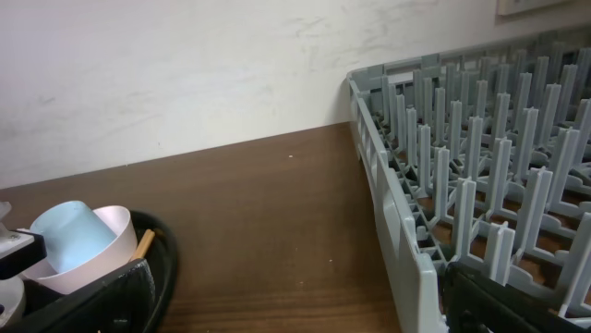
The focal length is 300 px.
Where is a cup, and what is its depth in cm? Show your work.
Position in the image: (77, 234)
Endpoints: (57, 205), (88, 260)
Span in the image = sqrt((88 - 57)^2 + (260 - 205)^2) = 63 px
True span: about 7.2 cm
Depth = focal length * true span / span in the image = 300 * 7.2 / 63 = 34.3 cm
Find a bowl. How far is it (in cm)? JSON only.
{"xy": [65, 282], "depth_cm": 31.6}
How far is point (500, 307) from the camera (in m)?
0.07
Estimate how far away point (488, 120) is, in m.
0.46
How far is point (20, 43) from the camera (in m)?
0.56
